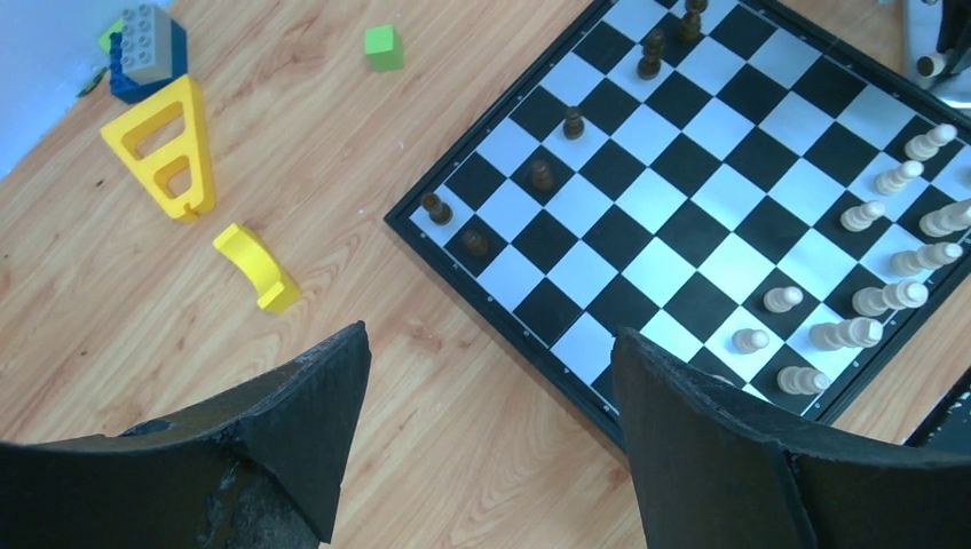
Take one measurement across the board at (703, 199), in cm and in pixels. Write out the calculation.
True span ~ 31.3 cm
Opposite edges: (548, 52), (879, 367)
Apparent span = sqrt((879 - 548)**2 + (367 - 52)**2) = 457 px
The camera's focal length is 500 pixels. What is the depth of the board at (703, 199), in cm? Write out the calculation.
Distance = focal length * true span / apparent span = 500 * 31.3 / 457 = 34.2 cm
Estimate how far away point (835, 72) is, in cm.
34.3
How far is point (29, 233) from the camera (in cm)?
45.5
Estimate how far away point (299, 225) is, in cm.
41.2
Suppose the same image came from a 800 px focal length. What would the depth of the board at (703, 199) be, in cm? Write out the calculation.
Distance = focal length * true span / apparent span = 800 * 31.3 / 457 = 54.8 cm
